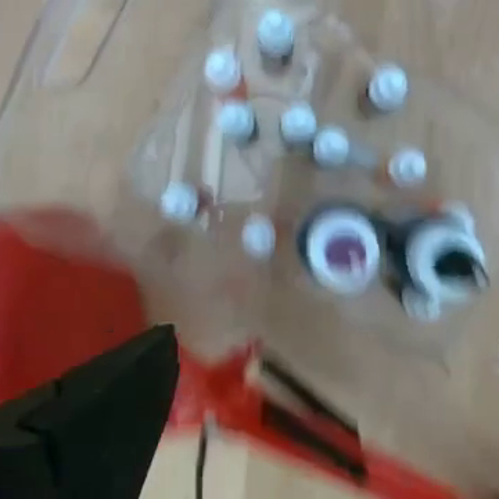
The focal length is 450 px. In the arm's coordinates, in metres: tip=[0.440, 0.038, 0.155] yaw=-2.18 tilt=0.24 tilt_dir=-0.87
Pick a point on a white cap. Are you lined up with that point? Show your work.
White cap: at (388, 85)
Where the gripper would land: (297, 255)
Gap right in the picture ~ 0.040 m
Gap up in the picture ~ 0.085 m
Picture right, in the arm's axes = (cos(yaw), sin(yaw)) = (cos(-2.18), sin(-2.18)) = (-0.572, -0.820)
Picture up, in the arm's axes = (-sin(yaw), cos(yaw)) = (0.820, -0.572)
Move = gap right * picture right + gap up * picture up = 0.040 * (-0.572, -0.820) + 0.085 * (0.820, -0.572) = (0.047, -0.081) m
New position = tip + move = (0.440, 0.038) + (0.047, -0.081) = (0.487, -0.043) m
Length of the move = sqrt(0.047**2 + (-0.081)**2) = 0.094 m
Lined up (within 0.02 m)? 0.094 >= 0.02, so no
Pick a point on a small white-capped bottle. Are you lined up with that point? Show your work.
Small white-capped bottle: at (237, 122)
Where the gripper would land: (297, 255)
Gap right in the picture ~ -0.032 m
Gap up in the picture ~ 0.072 m
Picture right, in the arm's axes = (cos(yaw), sin(yaw)) = (cos(-2.18), sin(-2.18)) = (-0.572, -0.820)
Picture up, in the arm's axes = (-sin(yaw), cos(yaw)) = (0.820, -0.572)
Move = gap right * picture right + gap up * picture up = -0.032 * (-0.572, -0.820) + 0.072 * (0.820, -0.572) = (0.077, -0.015) m
New position = tip + move = (0.440, 0.038) + (0.077, -0.015) = (0.517, 0.023) m
Length of the move = sqrt(0.077**2 + (-0.015)**2) = 0.078 m
Lined up (within 0.02 m)? 0.078 >= 0.02, so no
